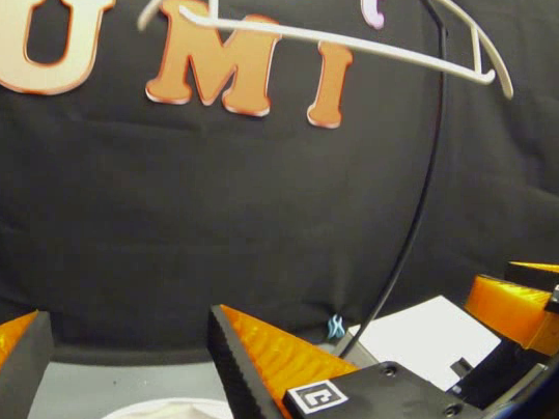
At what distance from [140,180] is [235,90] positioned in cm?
37.4

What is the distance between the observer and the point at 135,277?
36.75 inches

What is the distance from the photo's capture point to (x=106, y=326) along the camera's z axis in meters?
0.97

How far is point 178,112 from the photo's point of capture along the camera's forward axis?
0.78m

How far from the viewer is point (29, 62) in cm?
53.8

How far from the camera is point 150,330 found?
106.0 cm

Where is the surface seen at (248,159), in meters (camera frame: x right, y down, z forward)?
(-0.086, -0.158, 0.922)

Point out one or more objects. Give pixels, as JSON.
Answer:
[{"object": "bare white hanger", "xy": [326, 11]}]

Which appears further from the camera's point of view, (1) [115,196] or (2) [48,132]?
(1) [115,196]

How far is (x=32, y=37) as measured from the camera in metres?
0.51

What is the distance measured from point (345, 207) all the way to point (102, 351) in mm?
1055

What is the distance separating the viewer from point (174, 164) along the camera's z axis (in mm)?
833

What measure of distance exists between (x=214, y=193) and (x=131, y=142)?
0.936 ft

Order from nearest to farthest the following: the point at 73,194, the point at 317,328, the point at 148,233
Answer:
the point at 73,194, the point at 148,233, the point at 317,328

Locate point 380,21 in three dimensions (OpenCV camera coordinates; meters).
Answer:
(0.467, -0.727, 1.032)

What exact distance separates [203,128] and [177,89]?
0.439 ft

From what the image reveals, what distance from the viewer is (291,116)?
0.93m

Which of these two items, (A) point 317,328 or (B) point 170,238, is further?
(A) point 317,328
